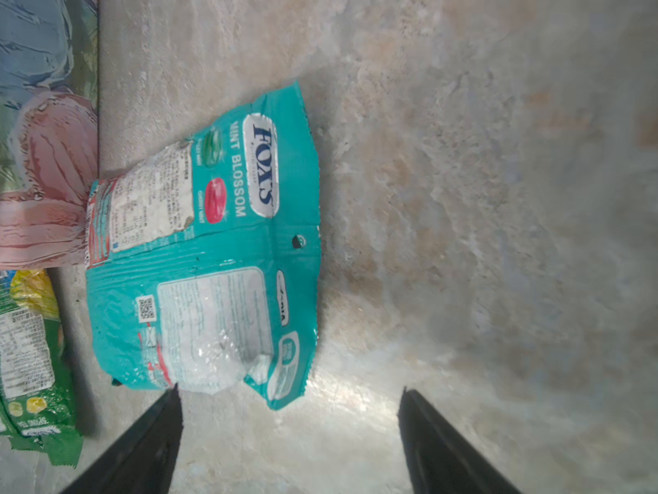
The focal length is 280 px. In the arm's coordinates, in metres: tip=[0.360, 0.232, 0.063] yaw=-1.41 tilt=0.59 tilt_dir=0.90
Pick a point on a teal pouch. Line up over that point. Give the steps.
Teal pouch: at (204, 260)
Spot straight below the gripper: (327, 352)
Gap right in the picture ≈ -0.044 m
Gap up in the picture ≈ 0.045 m
Picture right, in the arm's axes = (cos(yaw), sin(yaw)) = (cos(-1.41), sin(-1.41)) = (0.160, -0.987)
Picture up, in the arm's axes = (-sin(yaw), cos(yaw)) = (0.987, 0.160)
Move = gap right × picture right + gap up × picture up = -0.044 × (0.160, -0.987) + 0.045 × (0.987, 0.160) = (0.037, 0.051) m
New position = tip + move = (0.360, 0.232) + (0.037, 0.051) = (0.397, 0.283) m
Distance to move = √(0.037² + 0.051²) = 0.063 m
Lined up before the move (within 0.02 m)? 0.063 ≥ 0.02, so no
